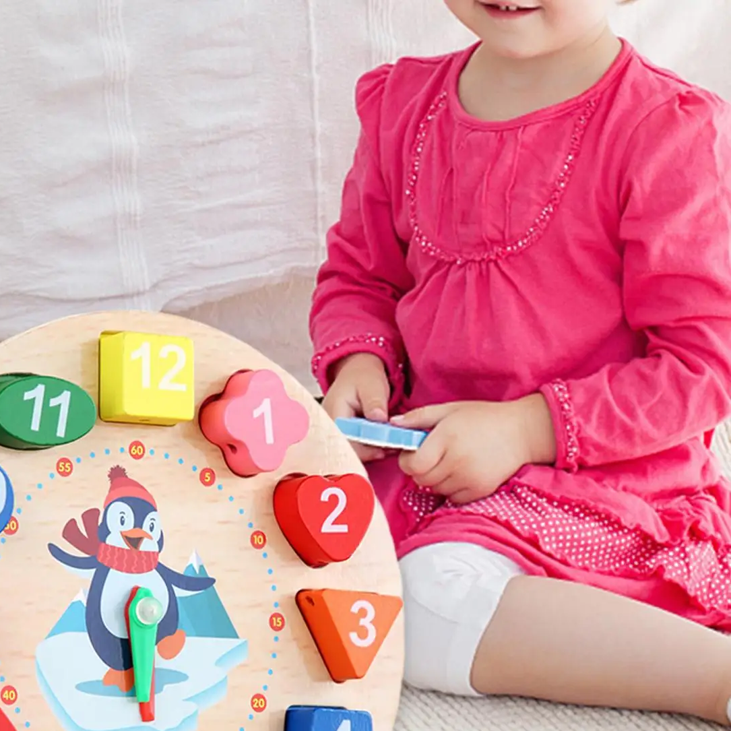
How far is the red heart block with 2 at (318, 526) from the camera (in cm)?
106.6
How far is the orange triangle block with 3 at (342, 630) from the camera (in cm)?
106.6
